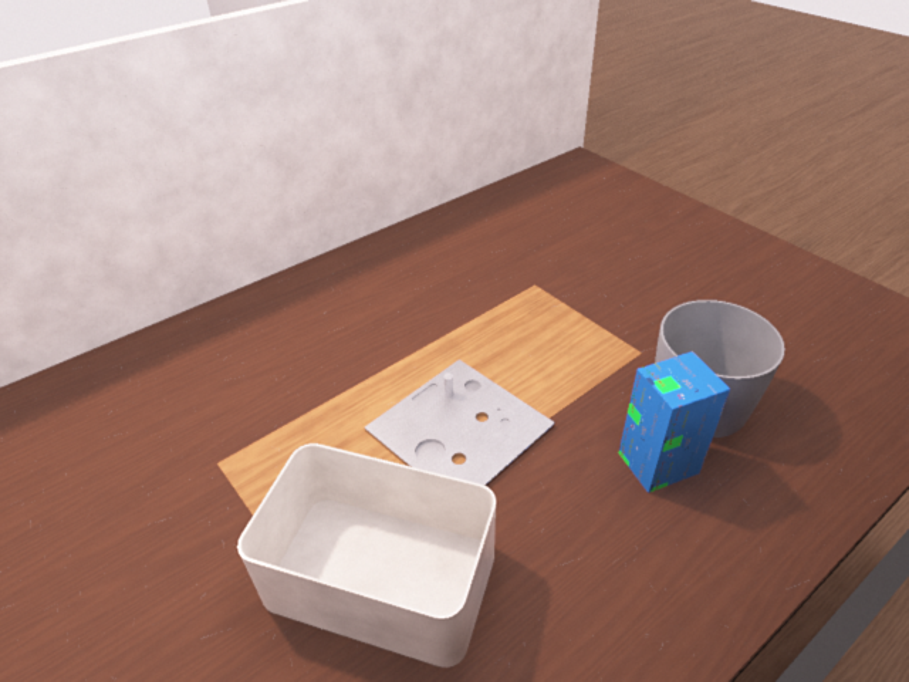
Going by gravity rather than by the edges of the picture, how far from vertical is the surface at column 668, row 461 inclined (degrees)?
0
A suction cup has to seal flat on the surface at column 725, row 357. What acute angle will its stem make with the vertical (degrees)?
84
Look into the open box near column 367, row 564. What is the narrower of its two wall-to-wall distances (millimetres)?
163
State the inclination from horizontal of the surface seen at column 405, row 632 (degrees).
90
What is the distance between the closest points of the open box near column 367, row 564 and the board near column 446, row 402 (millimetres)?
34
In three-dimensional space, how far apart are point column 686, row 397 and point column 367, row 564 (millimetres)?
452
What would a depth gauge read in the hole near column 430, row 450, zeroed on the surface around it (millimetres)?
7
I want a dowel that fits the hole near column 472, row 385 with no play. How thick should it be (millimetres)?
26
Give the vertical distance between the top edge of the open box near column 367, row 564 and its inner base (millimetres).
118
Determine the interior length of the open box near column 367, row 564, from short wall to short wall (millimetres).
258
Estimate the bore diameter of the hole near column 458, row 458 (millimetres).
22
